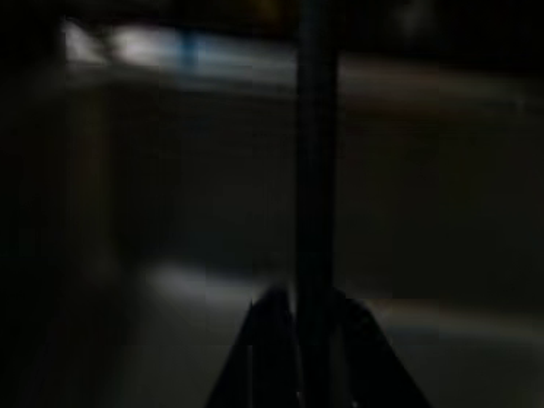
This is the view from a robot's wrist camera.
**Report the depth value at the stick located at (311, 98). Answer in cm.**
approximately 8.2 cm

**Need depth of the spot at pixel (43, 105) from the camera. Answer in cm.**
approximately 37.1 cm

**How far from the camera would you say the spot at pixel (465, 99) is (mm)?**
approximately 422 mm

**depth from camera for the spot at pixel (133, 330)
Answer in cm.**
approximately 45.7 cm

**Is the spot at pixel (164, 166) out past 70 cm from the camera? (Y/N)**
N

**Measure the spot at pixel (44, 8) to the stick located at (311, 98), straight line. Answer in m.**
approximately 0.406 m

